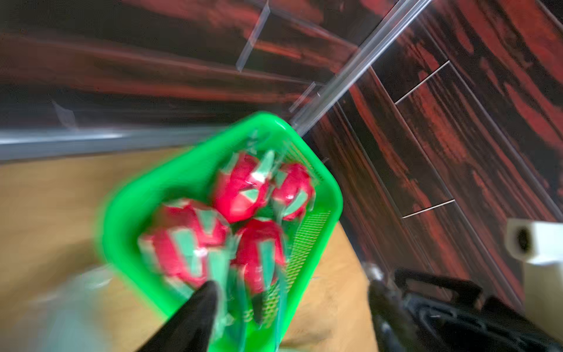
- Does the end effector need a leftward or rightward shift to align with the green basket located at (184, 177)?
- Left, judging by the image.
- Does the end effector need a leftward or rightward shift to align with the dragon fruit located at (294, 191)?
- Right, judging by the image.
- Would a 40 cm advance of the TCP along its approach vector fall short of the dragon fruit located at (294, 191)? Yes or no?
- No.
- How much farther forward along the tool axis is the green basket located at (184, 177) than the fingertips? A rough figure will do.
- 18 cm or so.
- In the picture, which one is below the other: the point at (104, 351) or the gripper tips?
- In the picture, the point at (104, 351) is below the gripper tips.
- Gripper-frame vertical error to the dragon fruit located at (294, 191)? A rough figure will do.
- It's 10 cm down in the gripper's frame.
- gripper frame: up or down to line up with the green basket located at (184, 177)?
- You'd move down.
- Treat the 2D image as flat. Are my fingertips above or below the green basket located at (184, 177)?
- The fingertips appear below the green basket located at (184, 177) in the 2D image.
